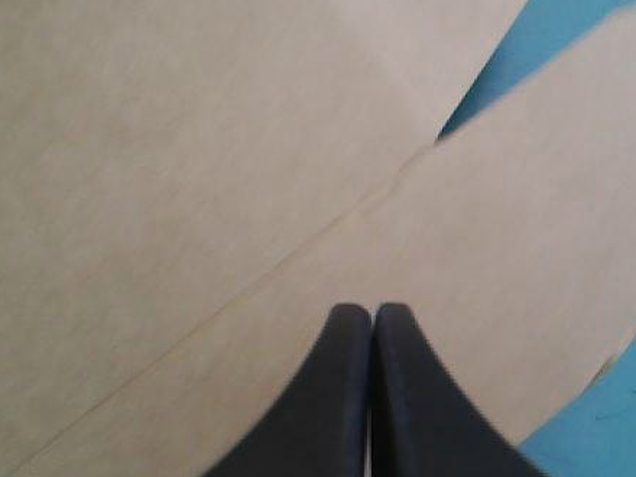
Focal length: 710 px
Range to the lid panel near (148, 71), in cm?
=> It's roughly 30.4 centimeters from the lens.
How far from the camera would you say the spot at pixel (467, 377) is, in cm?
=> It's roughly 29.0 centimeters from the lens.
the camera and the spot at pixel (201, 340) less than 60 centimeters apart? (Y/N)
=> Y
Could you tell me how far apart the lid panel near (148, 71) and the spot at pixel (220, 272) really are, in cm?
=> It comes to 9.1 centimeters.
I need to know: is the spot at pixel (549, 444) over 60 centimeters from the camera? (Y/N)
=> N
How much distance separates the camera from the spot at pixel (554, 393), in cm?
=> It's about 29.1 centimeters away.
